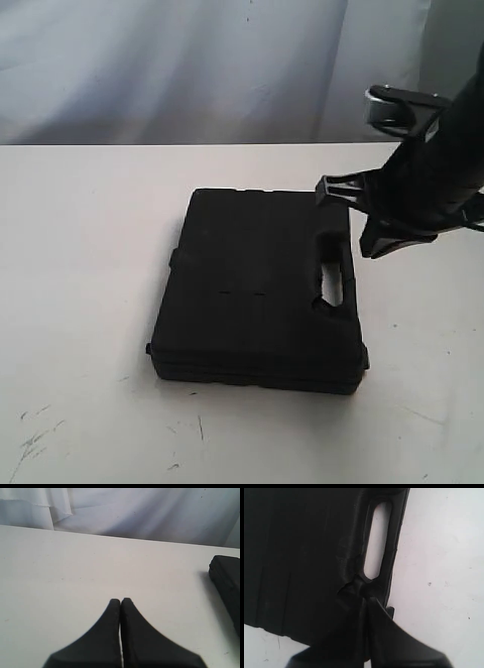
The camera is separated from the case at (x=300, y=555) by 212 millimetres.
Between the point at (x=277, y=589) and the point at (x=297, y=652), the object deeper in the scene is the point at (x=297, y=652).
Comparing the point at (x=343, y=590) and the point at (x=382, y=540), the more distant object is the point at (x=382, y=540).
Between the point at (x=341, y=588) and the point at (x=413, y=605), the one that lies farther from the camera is the point at (x=413, y=605).
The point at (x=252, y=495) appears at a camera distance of 226 millimetres.
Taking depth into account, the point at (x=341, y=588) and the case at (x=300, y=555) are 61 millimetres apart.
